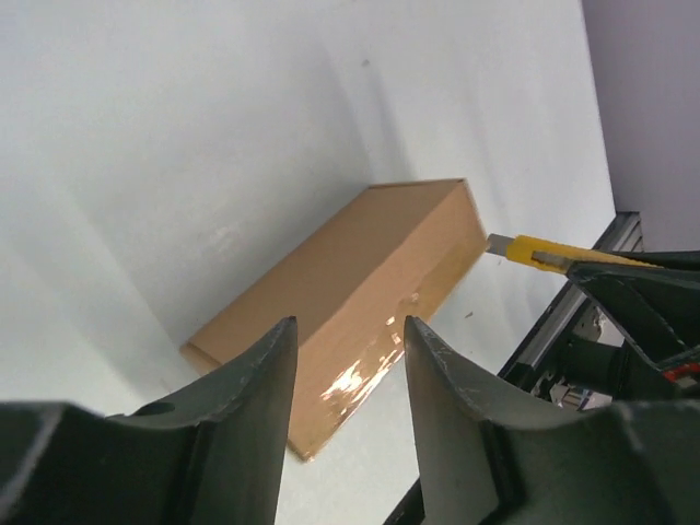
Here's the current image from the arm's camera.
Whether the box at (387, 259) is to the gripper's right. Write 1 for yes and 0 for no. 1
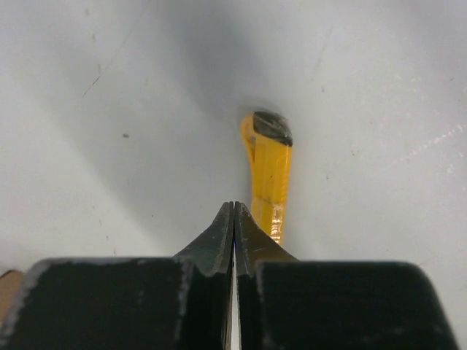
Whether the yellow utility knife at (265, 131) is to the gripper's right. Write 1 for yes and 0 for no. 1
